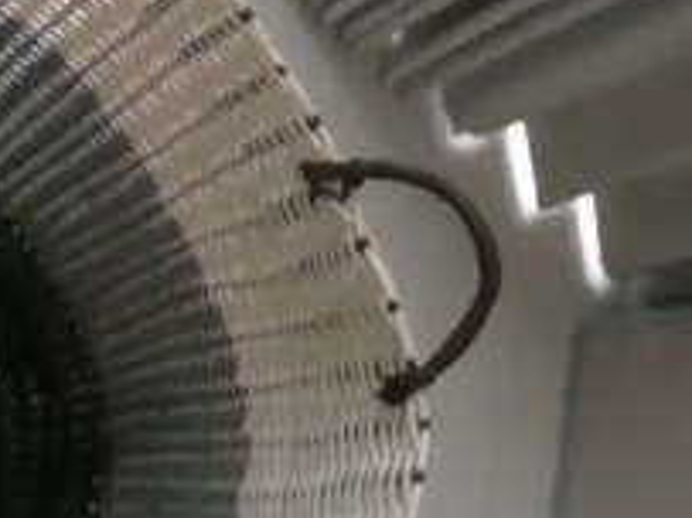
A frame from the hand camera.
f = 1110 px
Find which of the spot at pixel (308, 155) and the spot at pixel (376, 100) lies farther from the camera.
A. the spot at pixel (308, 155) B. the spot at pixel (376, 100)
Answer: B
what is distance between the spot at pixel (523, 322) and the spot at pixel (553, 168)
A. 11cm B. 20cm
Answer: B
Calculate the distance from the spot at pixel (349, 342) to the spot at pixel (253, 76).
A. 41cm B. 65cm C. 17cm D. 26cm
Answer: C
